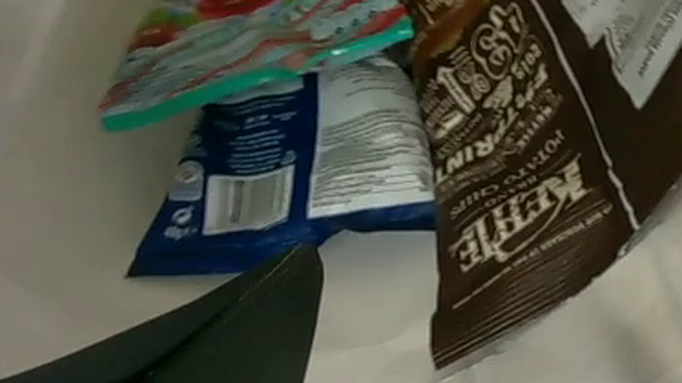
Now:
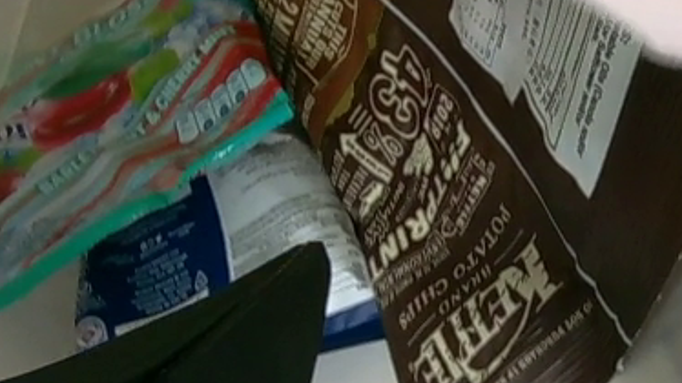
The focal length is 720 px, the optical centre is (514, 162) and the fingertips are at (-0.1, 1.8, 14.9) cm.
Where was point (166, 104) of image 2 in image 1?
[309, 8]
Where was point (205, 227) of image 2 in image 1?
[304, 117]
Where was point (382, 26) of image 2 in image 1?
out of view
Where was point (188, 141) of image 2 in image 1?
[319, 39]
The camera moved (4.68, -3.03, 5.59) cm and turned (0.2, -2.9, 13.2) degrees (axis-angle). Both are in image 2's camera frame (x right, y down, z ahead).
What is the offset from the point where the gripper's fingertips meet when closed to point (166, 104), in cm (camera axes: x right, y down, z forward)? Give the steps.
Same point in image 1: (309, 8)
Lens distortion: small
With the camera's turn undone = (309, 8) rotated by (-0.2, 2.9, -13.2) degrees = (319, 59)
Shift in x = 319 - 166 = 153 px
Pixels from centre = 319 - 514 = -195 px
Depth = (focal length · move right - pixels from centre · move ahead) / shift = (720 · 4.68 - (-195) · 5.59) / 153 = (3369.6 - (-1090.05)) / 153 = 4459.65 / 153 = 29.1 cm
Right of the camera = (x - centre x) · depth / focal length = (166 - 514) · 29.1 / 720 = -14.1 cm
Down from the camera = (y - centre y) · depth / focal length = (104 - 162) · 29.1 / 720 = -2.3 cm
Offset = (right, down, depth) - fingertips = (-14.1, -2.3, 29.1) - (-0.1, 1.8, 14.9) = (-14.0, -4.1, 14.2) cm
Is that point where the fingertips would close? no
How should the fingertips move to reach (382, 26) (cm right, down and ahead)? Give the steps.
Same point in image 1: out of view, so can't triangulate
Depth by eye ≈ 25.2 cm
Right of the camera = (x - centre x) · depth / focal length = (382 - 514) · 25.2 / 720 = -4.6 cm
Down from the camera = (y - centre y) · depth / focal length = (26 - 162) · 25.2 / 720 = -4.8 cm
Offset = (right, down, depth) - fingertips = (-4.6, -4.8, 25.2) - (-0.1, 1.8, 14.9) = (-4.5, -6.6, 10.3) cm
Is that point where the fingertips would close? no
